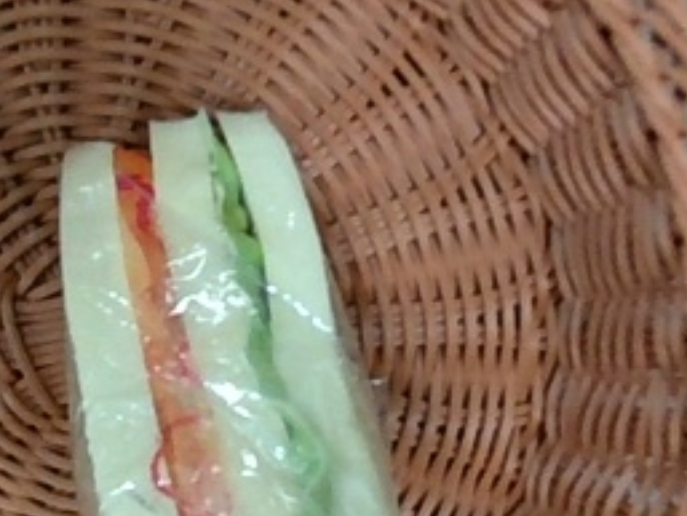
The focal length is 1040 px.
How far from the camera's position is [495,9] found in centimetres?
22.4

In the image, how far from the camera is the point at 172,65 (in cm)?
24.2

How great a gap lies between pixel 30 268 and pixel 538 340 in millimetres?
122

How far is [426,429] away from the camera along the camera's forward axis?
0.249 meters

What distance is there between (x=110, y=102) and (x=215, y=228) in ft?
0.183

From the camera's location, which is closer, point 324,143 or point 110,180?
point 110,180

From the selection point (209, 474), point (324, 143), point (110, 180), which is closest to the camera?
point (209, 474)

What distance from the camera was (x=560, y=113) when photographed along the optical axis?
0.744 ft

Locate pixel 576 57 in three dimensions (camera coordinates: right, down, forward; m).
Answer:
(0.048, -0.041, 0.212)

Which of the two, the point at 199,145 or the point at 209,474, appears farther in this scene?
the point at 199,145

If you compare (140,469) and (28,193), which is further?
(28,193)

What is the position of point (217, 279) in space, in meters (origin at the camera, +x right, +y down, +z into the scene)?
(-0.024, 0.004, 0.201)

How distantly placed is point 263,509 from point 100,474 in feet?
0.092

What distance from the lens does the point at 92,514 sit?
0.185 m

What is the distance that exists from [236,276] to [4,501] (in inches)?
3.93

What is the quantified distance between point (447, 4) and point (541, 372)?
9.1 cm

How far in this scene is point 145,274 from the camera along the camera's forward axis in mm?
201

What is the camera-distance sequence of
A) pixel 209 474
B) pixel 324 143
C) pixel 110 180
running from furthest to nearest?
pixel 324 143, pixel 110 180, pixel 209 474

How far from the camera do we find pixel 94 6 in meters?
0.242

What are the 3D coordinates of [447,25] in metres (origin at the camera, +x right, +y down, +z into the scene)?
(0.025, -0.054, 0.241)

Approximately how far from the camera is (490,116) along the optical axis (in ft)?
0.803

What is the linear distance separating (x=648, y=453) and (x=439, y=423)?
0.052 m

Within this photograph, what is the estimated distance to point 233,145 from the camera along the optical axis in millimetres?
220
